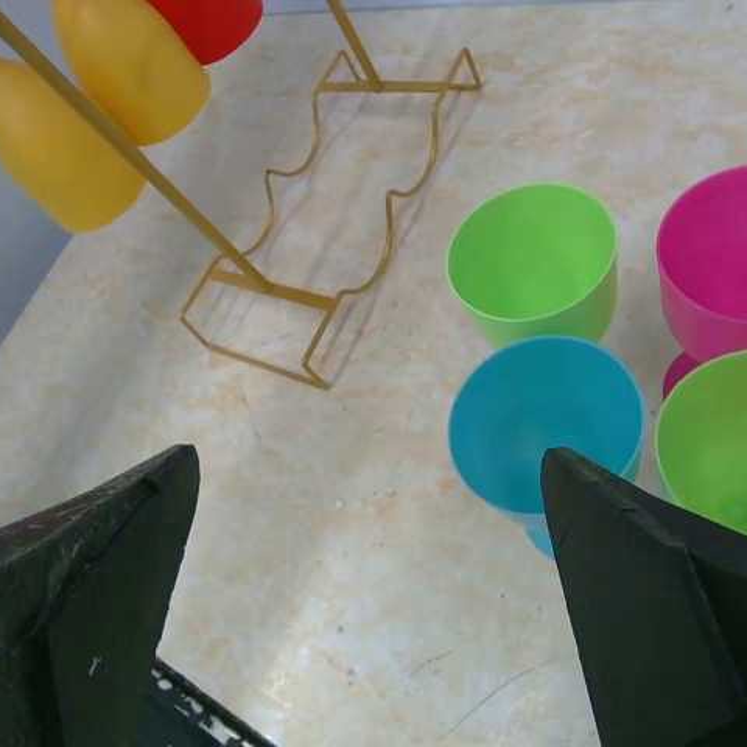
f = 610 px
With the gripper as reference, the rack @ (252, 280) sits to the left.
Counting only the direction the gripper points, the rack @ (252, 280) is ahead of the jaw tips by 12 inches.
